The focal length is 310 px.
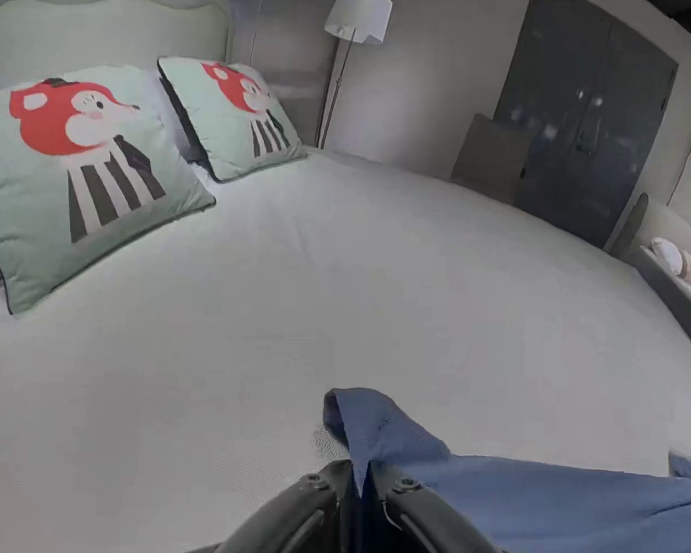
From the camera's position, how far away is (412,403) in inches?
10.68

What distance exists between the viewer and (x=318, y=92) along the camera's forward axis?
7.304ft

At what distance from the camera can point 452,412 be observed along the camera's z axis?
269 millimetres

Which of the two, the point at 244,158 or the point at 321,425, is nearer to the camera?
the point at 321,425

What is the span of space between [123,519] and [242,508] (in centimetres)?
9.4

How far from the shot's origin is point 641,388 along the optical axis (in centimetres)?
34.3

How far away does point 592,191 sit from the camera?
215.6cm

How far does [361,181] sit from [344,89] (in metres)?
1.983

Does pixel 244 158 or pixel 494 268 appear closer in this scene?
pixel 494 268

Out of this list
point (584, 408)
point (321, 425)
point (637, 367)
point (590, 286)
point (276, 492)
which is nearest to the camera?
point (276, 492)

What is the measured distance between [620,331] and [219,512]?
2.441 feet

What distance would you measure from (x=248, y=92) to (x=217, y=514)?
0.954 metres

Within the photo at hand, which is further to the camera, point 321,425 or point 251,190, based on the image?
point 251,190

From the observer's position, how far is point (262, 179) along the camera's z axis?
76.0 cm

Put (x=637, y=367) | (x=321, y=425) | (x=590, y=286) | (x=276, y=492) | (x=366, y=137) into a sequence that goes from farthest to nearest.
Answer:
(x=366, y=137)
(x=590, y=286)
(x=637, y=367)
(x=321, y=425)
(x=276, y=492)

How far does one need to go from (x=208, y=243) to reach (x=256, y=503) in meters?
0.381

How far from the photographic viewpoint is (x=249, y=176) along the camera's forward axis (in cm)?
77.4

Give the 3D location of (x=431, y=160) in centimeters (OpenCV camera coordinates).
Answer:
(69.2, -98.7, 247.9)

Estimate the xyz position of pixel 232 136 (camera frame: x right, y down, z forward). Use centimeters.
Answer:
(-28.5, -36.0, 72.4)

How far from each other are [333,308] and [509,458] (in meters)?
0.254

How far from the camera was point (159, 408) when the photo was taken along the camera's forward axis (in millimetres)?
223

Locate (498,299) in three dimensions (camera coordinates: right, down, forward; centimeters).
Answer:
(24.5, 3.1, 46.5)

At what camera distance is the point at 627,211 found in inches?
81.95
